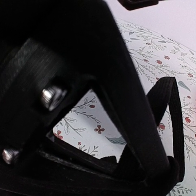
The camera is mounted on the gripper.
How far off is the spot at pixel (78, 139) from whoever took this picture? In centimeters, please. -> 16.7 cm
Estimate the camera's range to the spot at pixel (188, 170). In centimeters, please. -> 13.5 cm
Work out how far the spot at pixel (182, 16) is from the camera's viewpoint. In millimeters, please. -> 318 mm
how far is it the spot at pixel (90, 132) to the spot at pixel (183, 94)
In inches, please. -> 7.1 in
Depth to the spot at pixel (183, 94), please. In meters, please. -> 0.222 m
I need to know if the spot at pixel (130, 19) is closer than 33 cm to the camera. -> No
